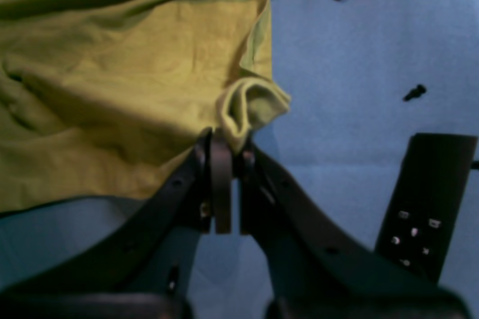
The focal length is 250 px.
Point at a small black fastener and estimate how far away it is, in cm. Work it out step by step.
Pixel: (419, 90)
Endpoints: (404, 100), (424, 86)
Apparent span = √((424 − 404)² + (100 − 86)²) = 24 px
Real span ≈ 2.1 cm
Distance from the camera = focal length × real span / apparent span = 250 × 2.1 / 24 = 21.9 cm
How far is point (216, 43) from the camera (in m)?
0.226
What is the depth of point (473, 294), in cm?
17.7
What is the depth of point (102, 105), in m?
0.202
